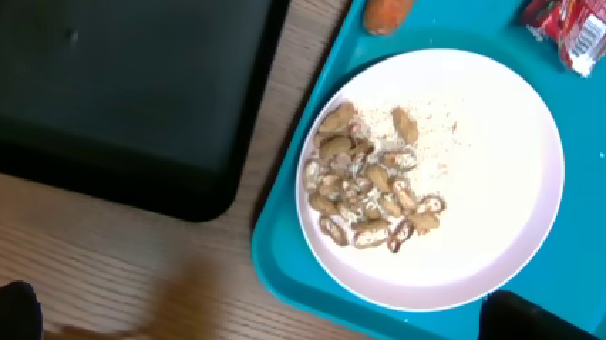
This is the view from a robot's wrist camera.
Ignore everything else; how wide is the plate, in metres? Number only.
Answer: 0.188
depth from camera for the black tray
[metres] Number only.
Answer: 0.308
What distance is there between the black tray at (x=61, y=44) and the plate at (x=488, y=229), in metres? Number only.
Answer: 0.329
